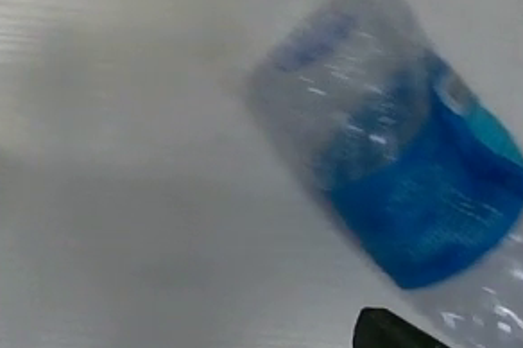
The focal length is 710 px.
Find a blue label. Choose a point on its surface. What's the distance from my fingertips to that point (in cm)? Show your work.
Where the fingertips would meet: pixel (159, 315), depth ≈ 14.9 cm
Blue label: pixel (432, 210), depth ≈ 26.1 cm
Ahead = object depth − fingertip depth = 26.1 − 14.9 = 11.2 cm
Right of the fingertips ≈ 9.7 cm
Down from the fingertips ≈ -2.6 cm
Total distance = √(ahead² + right² + down²) = √(11.2² + 9.7² + (-2.6)²) = 15.0 cm
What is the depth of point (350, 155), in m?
0.258
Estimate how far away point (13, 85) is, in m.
0.270
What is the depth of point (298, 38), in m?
0.288
